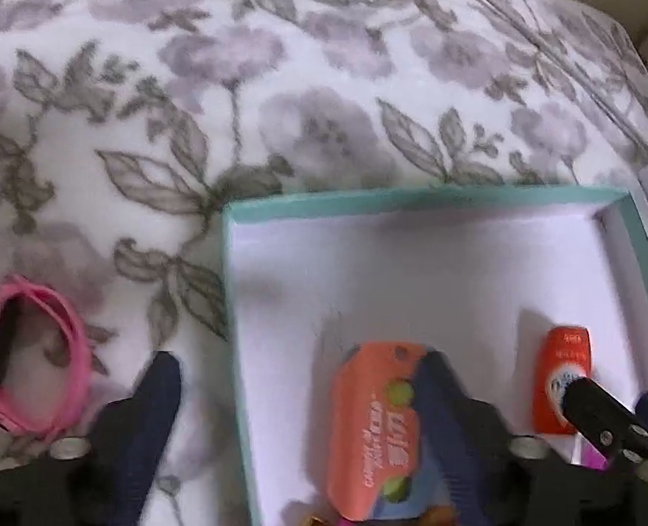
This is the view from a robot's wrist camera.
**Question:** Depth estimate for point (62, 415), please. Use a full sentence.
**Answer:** Point (62, 415) has a depth from the camera of 14.5 centimeters.

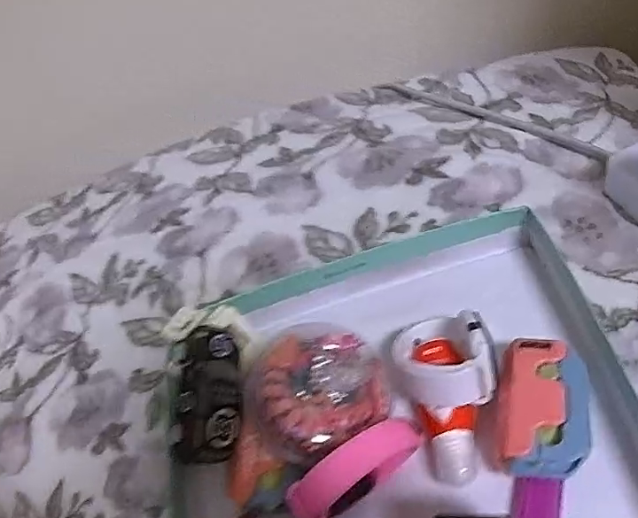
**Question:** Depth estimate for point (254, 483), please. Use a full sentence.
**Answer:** Point (254, 483) has a depth from the camera of 24.8 centimeters.

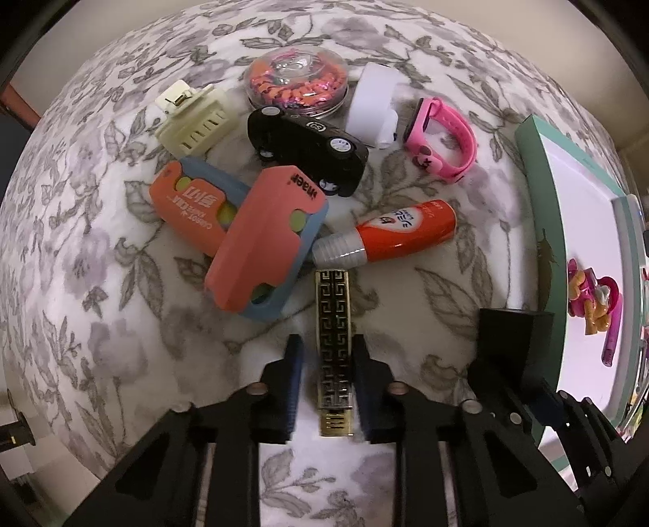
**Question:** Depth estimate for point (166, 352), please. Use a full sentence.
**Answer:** Point (166, 352) has a depth from the camera of 12.3 centimeters.

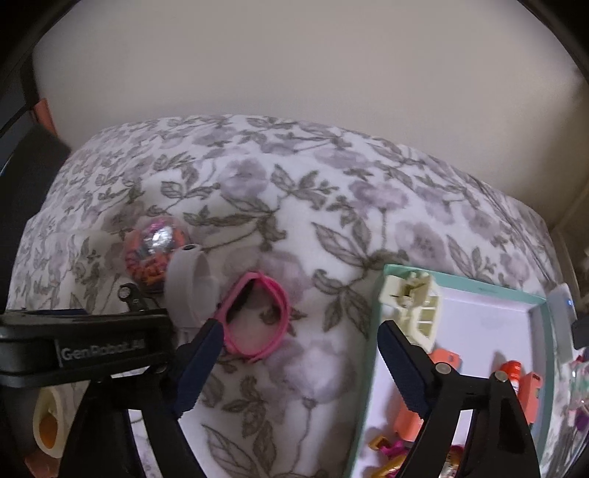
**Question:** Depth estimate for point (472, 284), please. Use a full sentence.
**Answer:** Point (472, 284) has a depth from the camera of 15.2 centimeters.

